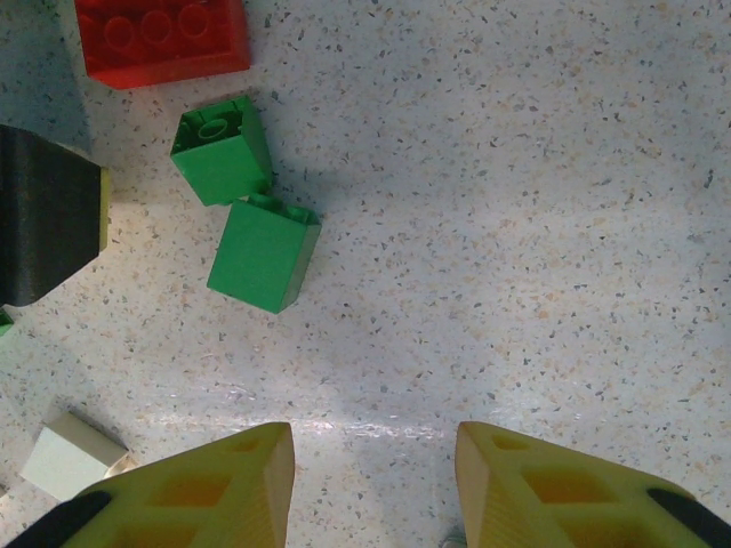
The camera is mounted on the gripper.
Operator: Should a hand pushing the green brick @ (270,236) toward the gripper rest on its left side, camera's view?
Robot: Yes.
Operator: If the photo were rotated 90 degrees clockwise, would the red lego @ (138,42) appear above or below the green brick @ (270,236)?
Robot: Above.
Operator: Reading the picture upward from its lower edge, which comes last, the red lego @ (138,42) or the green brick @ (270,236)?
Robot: The red lego.
